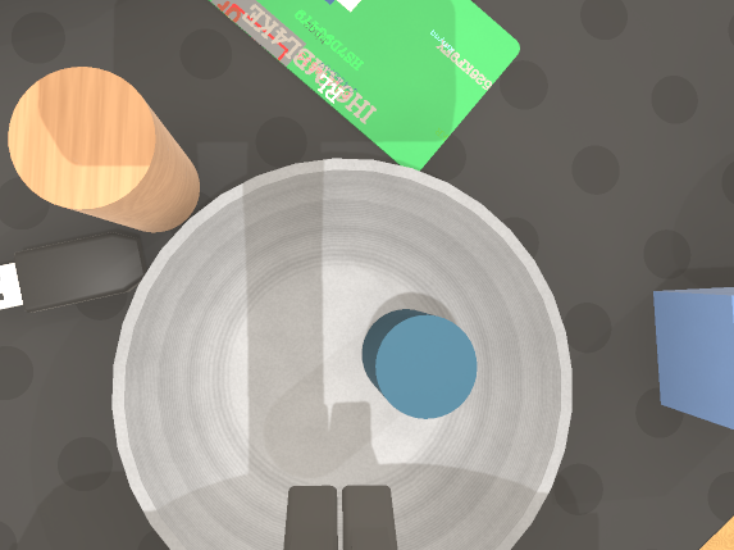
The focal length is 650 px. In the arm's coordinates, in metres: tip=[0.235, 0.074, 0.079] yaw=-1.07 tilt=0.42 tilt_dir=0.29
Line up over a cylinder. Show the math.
Cylinder: pixel (419, 363)
Where the gripper would land: (323, 448)
Gap right in the picture: about 0.023 m
Gap up in the picture: about 0.027 m
Picture right, in the arm's axes = (cos(yaw), sin(yaw)) = (cos(-1.07), sin(-1.07)) = (0.480, -0.877)
Picture up, in the arm's axes = (-sin(yaw), cos(yaw)) = (0.877, 0.480)
Move = gap right * picture right + gap up * picture up = 0.023 * (0.480, -0.877) + 0.027 * (0.877, 0.480) = (0.035, -0.007) m
New position = tip + move = (0.235, 0.074) + (0.035, -0.007) = (0.270, 0.067) m
Distance to move = sqrt(0.035^2 + (-0.007)^2) = 0.036 m
Lined up to begin with (within 0.02 m)? 0.036 >= 0.02, so no
